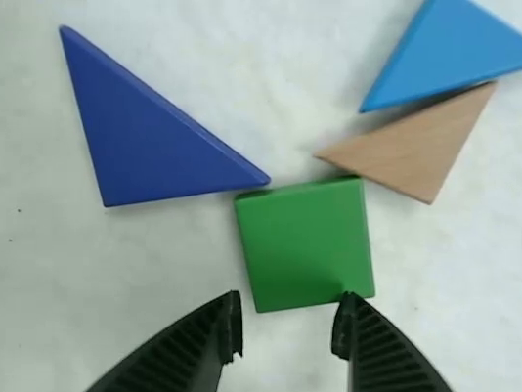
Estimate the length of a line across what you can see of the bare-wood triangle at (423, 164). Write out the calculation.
Real span: about 2.2 cm
Edge pixels: (404, 117), (436, 197)
Apparent span = sqrt((436 - 404)^2 + (197 - 117)^2) = 86 px
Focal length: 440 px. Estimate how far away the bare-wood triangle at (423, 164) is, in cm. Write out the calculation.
Depth = focal length * real span / apparent span = 440 * 2.2 / 86 = 11.3 cm
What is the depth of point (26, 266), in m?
0.14
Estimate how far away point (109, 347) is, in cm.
14.8
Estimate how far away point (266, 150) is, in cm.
12.4
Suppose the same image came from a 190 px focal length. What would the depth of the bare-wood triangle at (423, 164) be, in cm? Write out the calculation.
Depth = focal length * real span / apparent span = 190 * 2.2 / 86 = 4.9 cm
